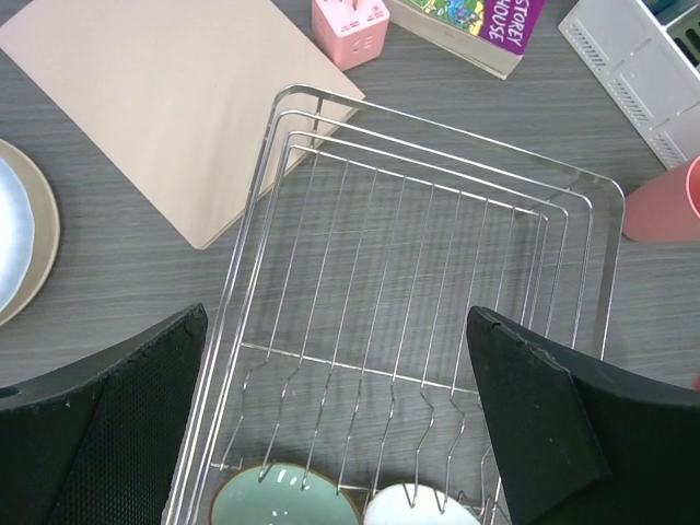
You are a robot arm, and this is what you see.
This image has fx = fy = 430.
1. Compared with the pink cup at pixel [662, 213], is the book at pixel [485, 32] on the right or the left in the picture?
left
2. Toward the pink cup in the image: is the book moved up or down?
down
